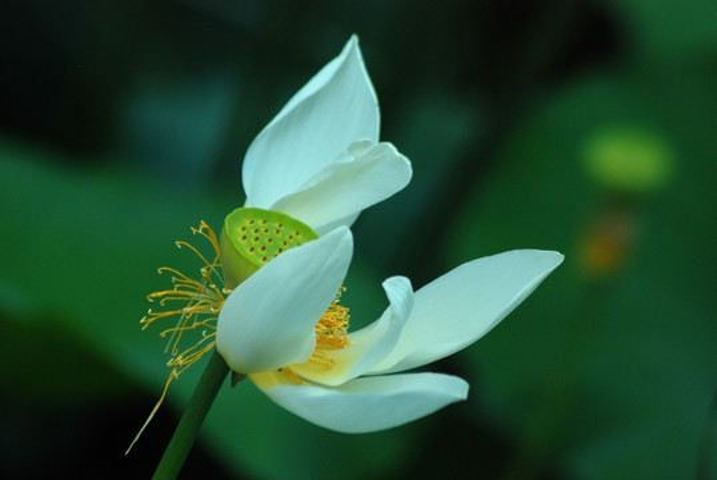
Question: What's the camera depth reading for the green seed pod located at [257, 240]?
(1) 64 centimeters (2) 128 centimeters
Answer: 1

Question: What's the camera depth reading for the white lotus flower located at [288, 194]?
(1) 21 centimeters (2) 31 centimeters (3) 69 centimeters (4) 46 centimeters
Answer: 3

Question: What's the camera depth reading for the curved white petal located at [367, 400]?
(1) 57 centimeters (2) 399 centimeters (3) 110 centimeters (4) 209 centimeters
Answer: 1

Question: What's the camera depth reading for point [329, 91]?
(1) 41 centimeters (2) 71 centimeters
Answer: 2

Question: What's the camera depth reading for point [321, 375]?
(1) 65 centimeters (2) 36 centimeters
Answer: 1

Question: What's the camera depth reading for point [264, 314]?
(1) 130 centimeters (2) 282 centimeters (3) 60 centimeters (4) 614 centimeters
Answer: 3

